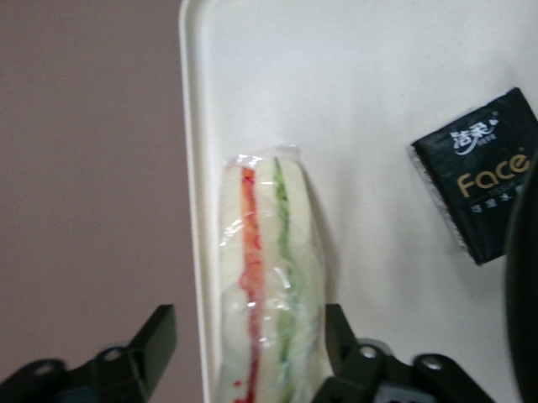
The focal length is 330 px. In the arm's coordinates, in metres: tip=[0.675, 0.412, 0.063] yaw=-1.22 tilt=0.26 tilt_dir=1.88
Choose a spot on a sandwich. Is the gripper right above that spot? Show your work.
Sandwich: at (269, 286)
Going straight down, the gripper lands at: (252, 313)
Offset right in the picture ≈ 0.008 m
Offset up in the picture ≈ 0.012 m
Picture right, in the arm's axes = (cos(yaw), sin(yaw)) = (cos(-1.22), sin(-1.22)) = (0.344, -0.939)
Picture up, in the arm's axes = (-sin(yaw), cos(yaw)) = (0.939, 0.344)
Move = offset right · picture right + offset up · picture up = 0.008 · (0.344, -0.939) + 0.012 · (0.939, 0.344) = (0.014, -0.003) m
New position = tip + move = (0.675, 0.412) + (0.014, -0.003) = (0.689, 0.409) m
Length of the move = √(0.014² + (-0.003)²) = 0.014 m
Lined up (within 0.02 m)? 0.014 < 0.02, so yes
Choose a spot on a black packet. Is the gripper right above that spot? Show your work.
Black packet: at (481, 185)
Going straight down, the gripper lands at: (252, 313)
Offset right in the picture ≈ 0.107 m
Offset up in the picture ≈ 0.058 m
Picture right, in the arm's axes = (cos(yaw), sin(yaw)) = (cos(-1.22), sin(-1.22)) = (0.344, -0.939)
Picture up, in the arm's axes = (-sin(yaw), cos(yaw)) = (0.939, 0.344)
Move = offset right · picture right + offset up · picture up = 0.107 · (0.344, -0.939) + 0.058 · (0.939, 0.344) = (0.091, -0.081) m
New position = tip + move = (0.675, 0.412) + (0.091, -0.081) = (0.766, 0.331) m
Length of the move = √(0.091² + (-0.081)²) = 0.122 m
Lined up (within 0.02 m)? 0.122 ≥ 0.02, so no
